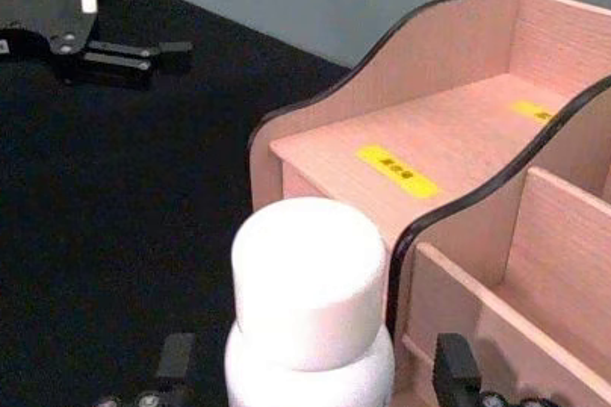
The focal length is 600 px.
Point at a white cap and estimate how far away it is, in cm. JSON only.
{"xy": [307, 254], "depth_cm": 13.2}
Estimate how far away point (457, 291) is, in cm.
20.5
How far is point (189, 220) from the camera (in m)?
0.389
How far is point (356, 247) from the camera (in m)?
0.134
